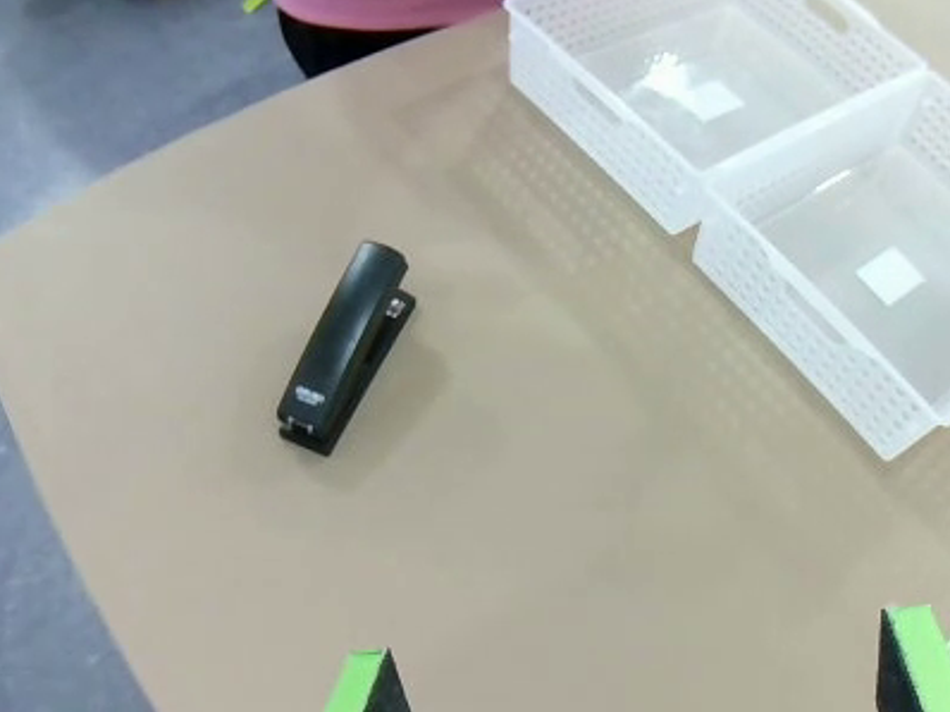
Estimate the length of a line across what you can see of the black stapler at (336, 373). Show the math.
True span ≈ 12.2 cm
Edge pixels: (300, 446), (398, 251)
Span in the image = √((398 - 300)² + (446 - 251)²) = 218 px
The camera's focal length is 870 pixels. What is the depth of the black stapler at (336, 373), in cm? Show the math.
Distance = focal length × true span / span in the image = 870 × 12.2 / 218 = 48.7 cm
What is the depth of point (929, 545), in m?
0.508
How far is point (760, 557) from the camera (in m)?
0.488
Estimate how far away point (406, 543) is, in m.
0.463
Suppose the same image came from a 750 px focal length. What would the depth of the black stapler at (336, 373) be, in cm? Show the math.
Distance = focal length × true span / span in the image = 750 × 12.2 / 218 = 42.0 cm
